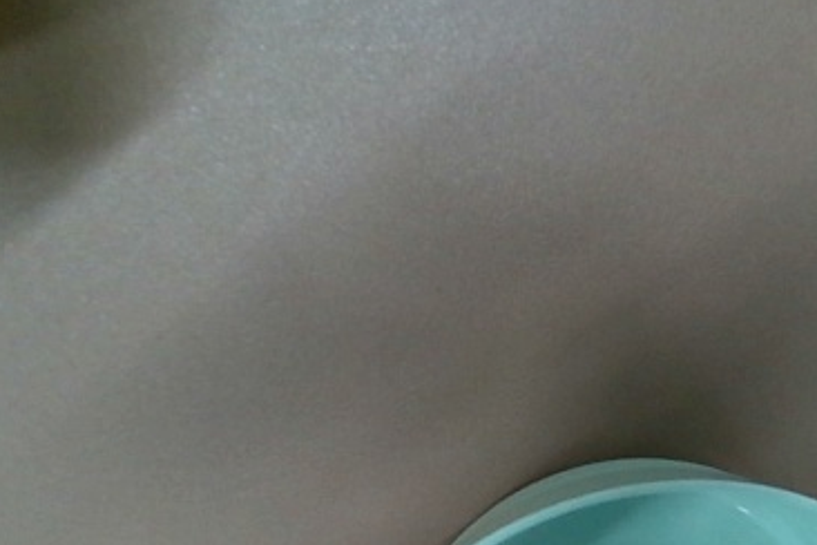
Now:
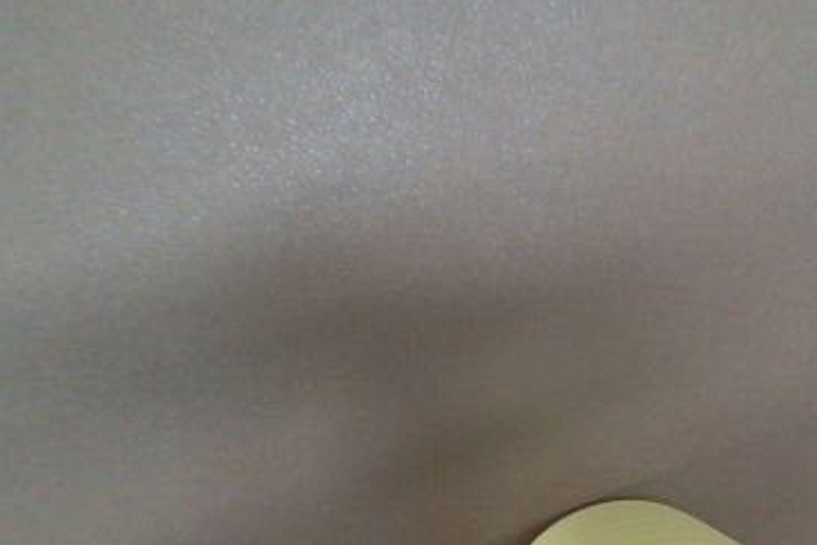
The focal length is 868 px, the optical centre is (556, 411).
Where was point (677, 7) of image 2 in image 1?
out of view
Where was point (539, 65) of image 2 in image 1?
out of view
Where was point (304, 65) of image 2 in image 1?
out of view
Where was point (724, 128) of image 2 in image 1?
out of view
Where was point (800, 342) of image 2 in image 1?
out of view
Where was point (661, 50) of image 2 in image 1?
out of view
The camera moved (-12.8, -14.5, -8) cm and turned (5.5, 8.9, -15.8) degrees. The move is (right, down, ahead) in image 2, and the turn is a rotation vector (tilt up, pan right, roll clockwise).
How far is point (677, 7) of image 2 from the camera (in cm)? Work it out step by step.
In image 1: out of view, so can't triangulate
Depth ≈ 17.6 cm
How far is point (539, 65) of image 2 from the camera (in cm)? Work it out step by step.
In image 1: out of view, so can't triangulate
Depth ≈ 17.4 cm
